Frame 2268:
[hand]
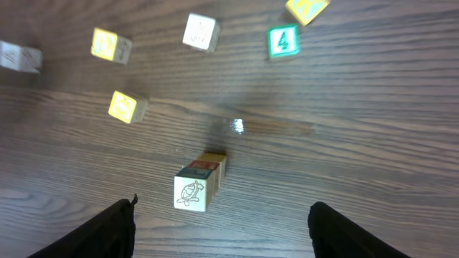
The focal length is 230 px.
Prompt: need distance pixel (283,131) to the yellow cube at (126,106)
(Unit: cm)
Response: 18.6 cm

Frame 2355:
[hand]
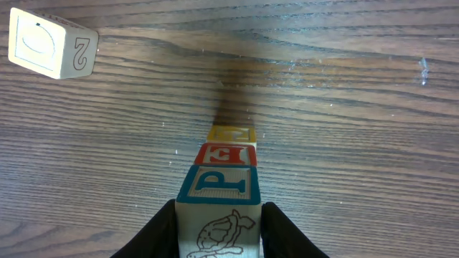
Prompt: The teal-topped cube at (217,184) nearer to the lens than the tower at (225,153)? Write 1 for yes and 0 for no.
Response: 1

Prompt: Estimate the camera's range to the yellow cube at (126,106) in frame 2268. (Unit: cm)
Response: 27.1 cm

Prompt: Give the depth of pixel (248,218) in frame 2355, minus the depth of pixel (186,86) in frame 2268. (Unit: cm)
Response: -20.7 cm

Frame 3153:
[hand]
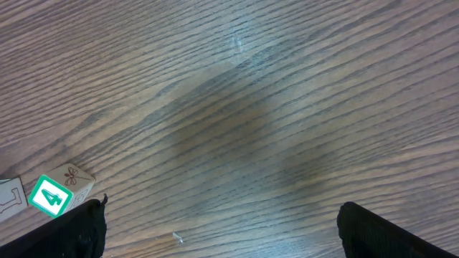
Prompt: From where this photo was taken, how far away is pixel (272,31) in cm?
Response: 18.8 cm

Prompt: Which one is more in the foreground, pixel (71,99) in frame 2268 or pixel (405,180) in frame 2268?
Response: pixel (405,180) in frame 2268

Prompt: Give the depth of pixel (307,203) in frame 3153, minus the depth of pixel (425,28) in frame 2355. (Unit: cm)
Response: 7.4 cm

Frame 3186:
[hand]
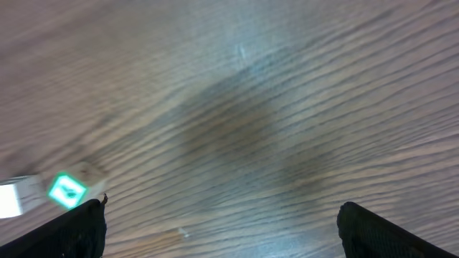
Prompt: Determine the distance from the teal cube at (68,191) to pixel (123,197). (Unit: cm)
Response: 4.9 cm

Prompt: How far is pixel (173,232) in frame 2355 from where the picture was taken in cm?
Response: 7.9 cm

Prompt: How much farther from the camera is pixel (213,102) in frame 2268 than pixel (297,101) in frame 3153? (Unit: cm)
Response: 8.7 cm

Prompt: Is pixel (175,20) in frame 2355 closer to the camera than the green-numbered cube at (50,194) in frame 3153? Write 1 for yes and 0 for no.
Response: 1

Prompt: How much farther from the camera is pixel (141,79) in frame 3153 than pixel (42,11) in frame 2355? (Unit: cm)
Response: 4.8 cm

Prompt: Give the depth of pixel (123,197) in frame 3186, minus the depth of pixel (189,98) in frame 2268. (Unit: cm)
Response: -5.5 cm

